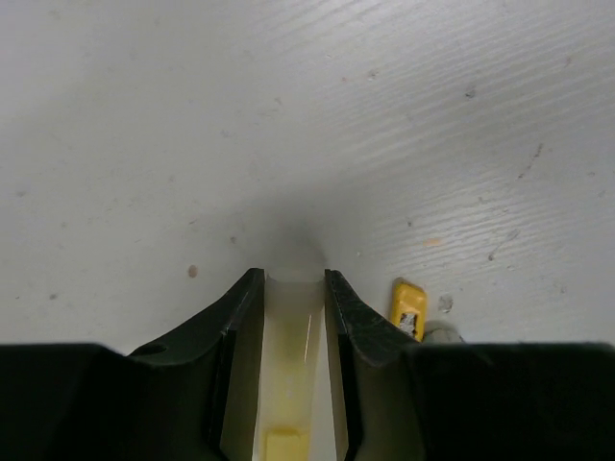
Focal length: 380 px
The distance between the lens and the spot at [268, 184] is 6 inches.
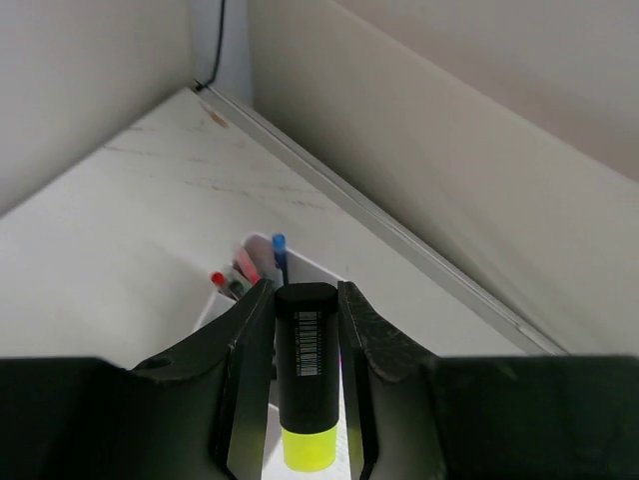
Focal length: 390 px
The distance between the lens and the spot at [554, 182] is 14 inches.
